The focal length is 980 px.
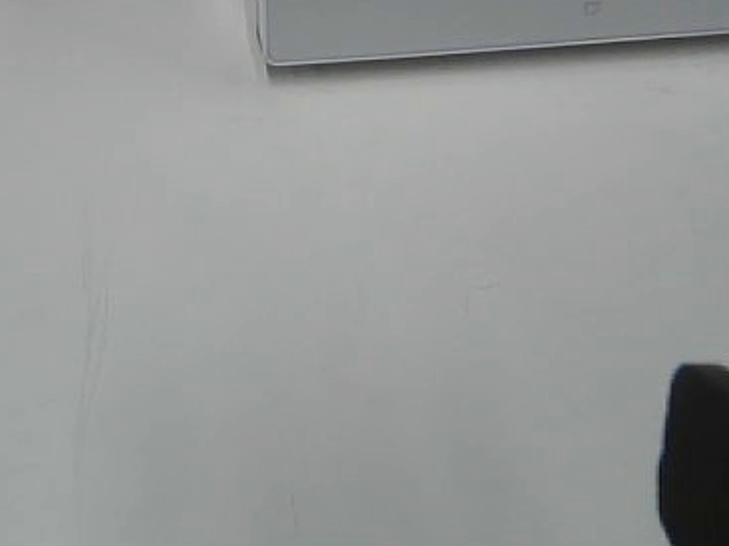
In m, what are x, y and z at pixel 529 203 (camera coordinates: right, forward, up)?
(0.078, 0.473, 0.033)

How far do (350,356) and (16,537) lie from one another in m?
0.151

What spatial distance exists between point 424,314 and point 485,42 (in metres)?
0.170

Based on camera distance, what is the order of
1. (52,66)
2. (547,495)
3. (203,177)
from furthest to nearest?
(52,66)
(203,177)
(547,495)

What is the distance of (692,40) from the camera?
551mm

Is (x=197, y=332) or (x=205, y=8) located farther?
(x=205, y=8)

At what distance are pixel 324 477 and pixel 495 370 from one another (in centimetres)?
8.7

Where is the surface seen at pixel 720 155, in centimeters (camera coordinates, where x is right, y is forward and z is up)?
(17.3, 49.9, 5.8)

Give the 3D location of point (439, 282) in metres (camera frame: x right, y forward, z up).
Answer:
(0.034, 0.448, -0.004)

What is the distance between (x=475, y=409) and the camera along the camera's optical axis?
41.0 centimetres

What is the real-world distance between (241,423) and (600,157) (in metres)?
0.226

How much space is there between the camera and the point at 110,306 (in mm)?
435

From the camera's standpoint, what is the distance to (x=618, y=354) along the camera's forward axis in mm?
428

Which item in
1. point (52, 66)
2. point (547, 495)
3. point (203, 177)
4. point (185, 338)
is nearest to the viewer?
point (547, 495)

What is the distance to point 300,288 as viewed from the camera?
0.445m

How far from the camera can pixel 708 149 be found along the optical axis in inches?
19.72

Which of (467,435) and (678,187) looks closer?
(467,435)

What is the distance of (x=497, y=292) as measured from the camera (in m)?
0.446

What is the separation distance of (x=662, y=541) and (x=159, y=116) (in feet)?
1.019

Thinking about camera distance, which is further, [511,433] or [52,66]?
[52,66]

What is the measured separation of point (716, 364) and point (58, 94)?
35.1cm

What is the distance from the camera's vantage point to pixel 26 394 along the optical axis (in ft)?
1.331

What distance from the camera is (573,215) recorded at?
1.544 ft
